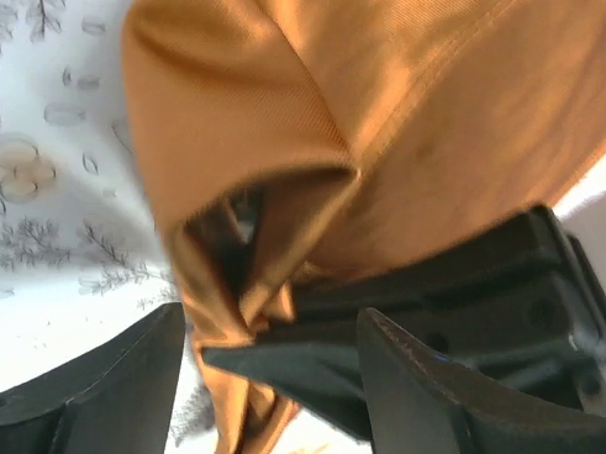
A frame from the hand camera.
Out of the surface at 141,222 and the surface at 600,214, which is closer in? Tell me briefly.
Going with the surface at 141,222.
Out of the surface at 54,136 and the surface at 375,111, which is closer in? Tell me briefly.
Going with the surface at 54,136.
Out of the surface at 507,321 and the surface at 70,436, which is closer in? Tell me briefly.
Going with the surface at 70,436.
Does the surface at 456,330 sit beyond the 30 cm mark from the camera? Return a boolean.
false
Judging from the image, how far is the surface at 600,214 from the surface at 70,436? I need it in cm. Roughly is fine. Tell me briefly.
Estimated: 17 cm.
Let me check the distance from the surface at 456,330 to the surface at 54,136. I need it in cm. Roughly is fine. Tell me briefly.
About 13 cm.
